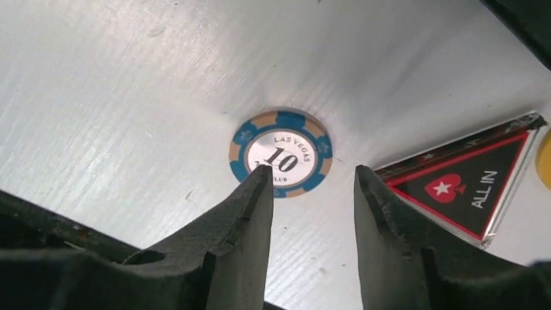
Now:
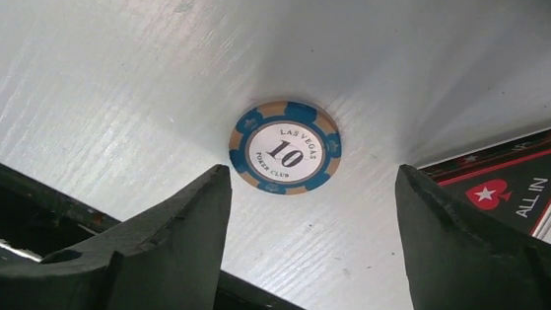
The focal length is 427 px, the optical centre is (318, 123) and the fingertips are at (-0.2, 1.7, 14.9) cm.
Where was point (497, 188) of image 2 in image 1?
[452, 182]
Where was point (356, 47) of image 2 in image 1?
[320, 59]
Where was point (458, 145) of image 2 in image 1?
[417, 144]
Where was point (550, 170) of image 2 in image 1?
[498, 163]
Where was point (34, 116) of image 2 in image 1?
[20, 139]
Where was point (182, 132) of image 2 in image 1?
[162, 146]
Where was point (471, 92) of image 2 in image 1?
[422, 95]
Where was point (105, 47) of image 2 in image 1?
[85, 72]
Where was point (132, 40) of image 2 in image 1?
[110, 64]
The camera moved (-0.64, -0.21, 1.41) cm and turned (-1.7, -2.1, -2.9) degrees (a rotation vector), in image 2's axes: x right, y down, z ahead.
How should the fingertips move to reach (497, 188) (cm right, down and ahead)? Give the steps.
In image 1: (452, 182)
Lens distortion: small
Corrected for the turn = (452, 182) rotated by (1.7, 2.1, 2.9) degrees = (466, 177)
Shift in x = 466 − 497 = -31 px
Pixels from centre = 466 − 318 = 148 px
Depth = (focal length × move right − pixels from centre × move ahead) ÷ shift = (427 × (-0.64) − 148 × 1.41) ÷ (-31) = (-273.28 − 208.68) ÷ (-31) = -481.96 ÷ (-31) = 15.5 cm
Right of the camera = (x − centre x) × depth ÷ focal length = (497 − 318) × 15.5 ÷ 427 = 6.5 cm
Down from the camera = (y − centre y) × depth ÷ focal length = (188 − 123) × 15.5 ÷ 427 = 2.4 cm
Offset = (right, down, depth) − fingertips = (6.5, 2.4, 15.5) − (-0.2, 1.7, 14.9) = (6.7, 0.7, 0.6) cm
Between the fingers? no
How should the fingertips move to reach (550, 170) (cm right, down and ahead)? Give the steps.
In image 1: (498, 163)
Lens distortion: small
Corrected for the turn = (498, 163) rotated by (1.7, 2.1, 2.9) degrees = (514, 160)
Shift in x = 514 − 550 = -36 px
Pixels from centre = 514 − 318 = 196 px
Depth = (focal length × move right − pixels from centre × move ahead) ÷ shift = (427 × (-0.64) − 196 × 1.41) ÷ (-36) = (-273.28 − 276.36) ÷ (-36) = -549.64 ÷ (-36) = 15.3 cm
Right of the camera = (x − centre x) × depth ÷ focal length = (550 − 318) × 15.3 ÷ 427 = 8.3 cm
Down from the camera = (y − centre y) × depth ÷ focal length = (170 − 123) × 15.3 ÷ 427 = 1.7 cm
Offset = (right, down, depth) − fingertips = (8.3, 1.7, 15.3) − (-0.2, 1.7, 14.9) = (8.5, 0.0, 0.4) cm
Between the fingers? no
